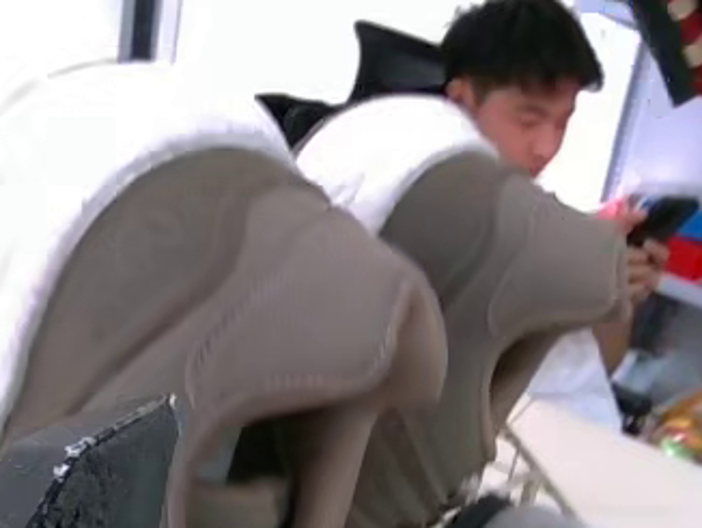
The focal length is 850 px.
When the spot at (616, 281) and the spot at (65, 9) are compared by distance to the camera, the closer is the spot at (616, 281).
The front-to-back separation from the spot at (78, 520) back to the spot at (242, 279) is 0.105 metres.
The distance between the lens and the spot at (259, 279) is 0.177 metres.
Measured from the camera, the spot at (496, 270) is 0.253 metres away.
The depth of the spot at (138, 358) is 0.171 metres.
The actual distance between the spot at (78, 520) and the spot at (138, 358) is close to 0.101 metres.
